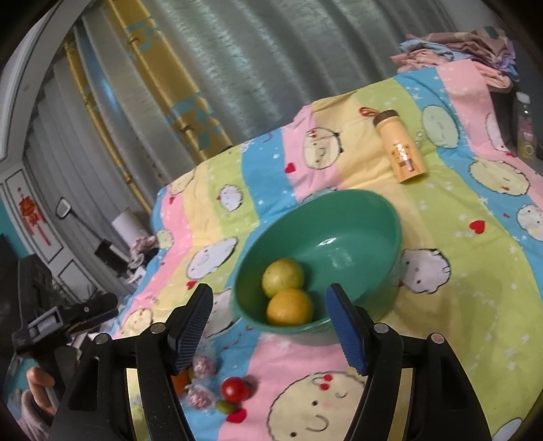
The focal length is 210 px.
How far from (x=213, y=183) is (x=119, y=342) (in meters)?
0.554

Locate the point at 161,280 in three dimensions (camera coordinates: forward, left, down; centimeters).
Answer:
(56.5, 32.8, 14.6)

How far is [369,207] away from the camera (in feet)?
0.798

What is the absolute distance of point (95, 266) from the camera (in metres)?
1.646

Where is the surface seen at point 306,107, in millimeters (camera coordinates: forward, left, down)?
(404, -82, -279)

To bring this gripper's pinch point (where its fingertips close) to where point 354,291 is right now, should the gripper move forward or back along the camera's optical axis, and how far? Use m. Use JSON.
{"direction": "forward", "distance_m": 0.104}

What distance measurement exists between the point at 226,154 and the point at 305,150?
0.247 meters

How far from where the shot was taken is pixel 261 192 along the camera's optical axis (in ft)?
1.743

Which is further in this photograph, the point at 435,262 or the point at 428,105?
the point at 428,105

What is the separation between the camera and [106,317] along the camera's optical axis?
22.3 cm

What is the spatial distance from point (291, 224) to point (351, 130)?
0.884 feet

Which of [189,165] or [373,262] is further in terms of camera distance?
[189,165]

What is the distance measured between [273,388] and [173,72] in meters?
1.217

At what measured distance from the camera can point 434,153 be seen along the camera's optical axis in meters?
0.332

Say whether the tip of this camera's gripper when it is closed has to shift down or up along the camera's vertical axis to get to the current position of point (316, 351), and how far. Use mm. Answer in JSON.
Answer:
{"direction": "down", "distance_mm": 92}

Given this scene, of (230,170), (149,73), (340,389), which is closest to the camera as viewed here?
(340,389)

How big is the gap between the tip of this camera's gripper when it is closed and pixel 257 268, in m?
0.166

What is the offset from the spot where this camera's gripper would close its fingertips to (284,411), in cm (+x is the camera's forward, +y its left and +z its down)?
(2.1, -1.4, 14.1)

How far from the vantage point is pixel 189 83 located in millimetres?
788

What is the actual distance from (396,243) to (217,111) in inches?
38.33

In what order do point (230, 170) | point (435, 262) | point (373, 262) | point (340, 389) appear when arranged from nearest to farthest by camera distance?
point (340, 389), point (435, 262), point (373, 262), point (230, 170)

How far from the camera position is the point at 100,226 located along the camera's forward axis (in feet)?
4.413

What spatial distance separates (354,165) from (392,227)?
262 millimetres

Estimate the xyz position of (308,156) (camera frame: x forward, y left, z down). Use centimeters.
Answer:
(43.9, -8.6, -16.7)

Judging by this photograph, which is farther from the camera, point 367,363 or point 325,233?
point 325,233

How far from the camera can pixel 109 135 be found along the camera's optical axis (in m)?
0.864

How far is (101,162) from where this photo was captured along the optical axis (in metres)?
1.056
